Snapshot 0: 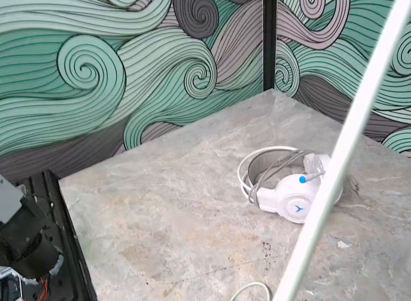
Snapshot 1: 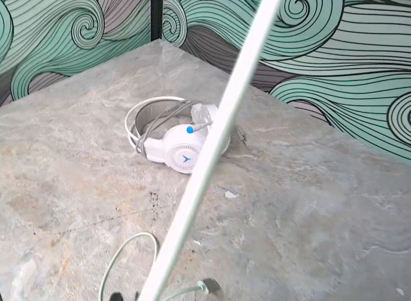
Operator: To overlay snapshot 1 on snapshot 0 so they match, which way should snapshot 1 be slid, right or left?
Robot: Right.
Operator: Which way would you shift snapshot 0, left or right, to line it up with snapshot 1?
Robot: Left.
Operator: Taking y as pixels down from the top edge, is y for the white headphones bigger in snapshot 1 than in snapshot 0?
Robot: No.
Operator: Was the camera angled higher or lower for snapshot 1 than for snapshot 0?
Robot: Lower.
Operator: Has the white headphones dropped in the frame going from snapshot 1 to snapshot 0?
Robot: Yes.
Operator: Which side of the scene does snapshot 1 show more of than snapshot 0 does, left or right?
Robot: Right.
